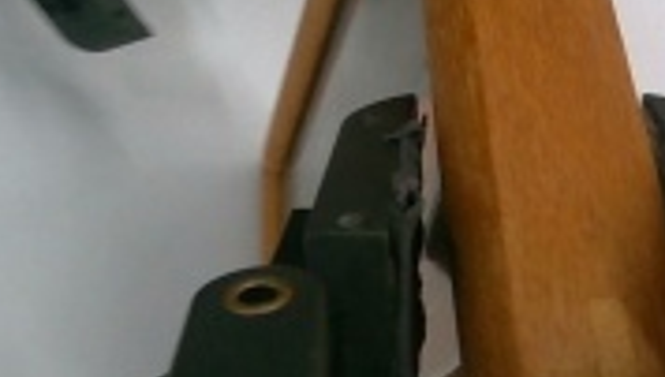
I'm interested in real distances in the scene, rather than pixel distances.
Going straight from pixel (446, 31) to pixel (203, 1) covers 22 cm.
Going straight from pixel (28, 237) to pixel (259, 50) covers 9 cm.
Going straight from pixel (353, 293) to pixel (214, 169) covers 19 cm.
